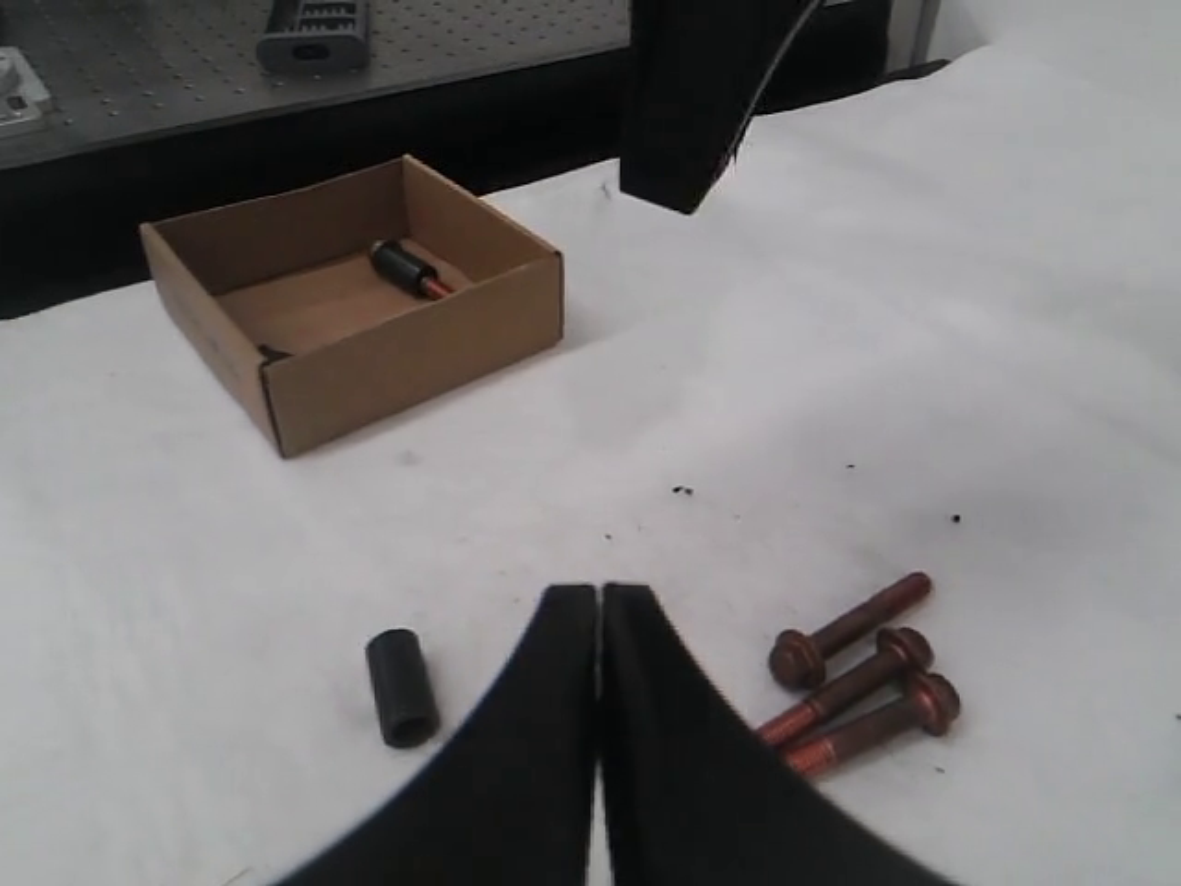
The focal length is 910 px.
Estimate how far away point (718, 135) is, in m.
0.220
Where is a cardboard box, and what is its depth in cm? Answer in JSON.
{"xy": [408, 360], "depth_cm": 39.7}
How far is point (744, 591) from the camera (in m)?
0.331
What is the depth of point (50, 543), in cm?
34.4
